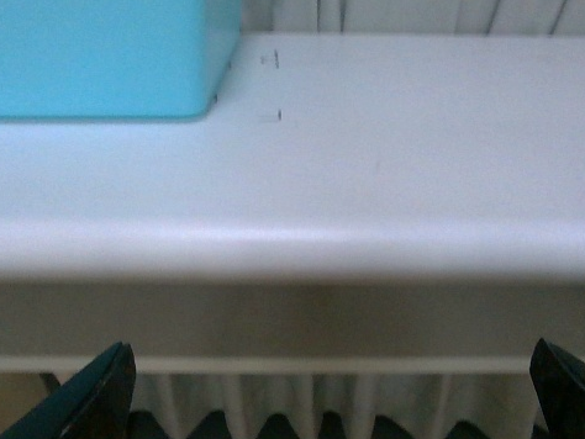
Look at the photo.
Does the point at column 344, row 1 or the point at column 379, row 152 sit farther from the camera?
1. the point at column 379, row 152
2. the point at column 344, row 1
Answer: 2.
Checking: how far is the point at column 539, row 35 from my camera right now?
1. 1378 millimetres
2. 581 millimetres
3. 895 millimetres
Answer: 2.
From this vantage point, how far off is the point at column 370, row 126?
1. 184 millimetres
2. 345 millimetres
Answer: 2.
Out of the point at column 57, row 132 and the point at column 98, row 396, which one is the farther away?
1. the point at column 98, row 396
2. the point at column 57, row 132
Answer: 2.
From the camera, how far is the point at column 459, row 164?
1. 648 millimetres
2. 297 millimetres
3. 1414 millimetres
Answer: 2.
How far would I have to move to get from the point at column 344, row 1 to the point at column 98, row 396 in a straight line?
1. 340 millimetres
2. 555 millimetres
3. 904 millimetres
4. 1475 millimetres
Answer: 2.
